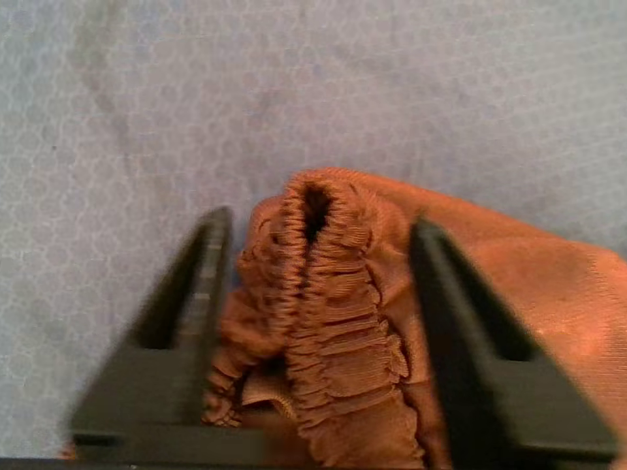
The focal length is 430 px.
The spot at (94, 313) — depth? 13.3 centimetres, roughly.
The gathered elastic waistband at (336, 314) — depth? 13.2 centimetres, roughly.
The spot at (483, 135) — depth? 17.5 centimetres, roughly.
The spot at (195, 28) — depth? 14.8 centimetres, roughly.
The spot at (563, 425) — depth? 6.9 centimetres, roughly.
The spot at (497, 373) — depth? 7.8 centimetres, roughly.
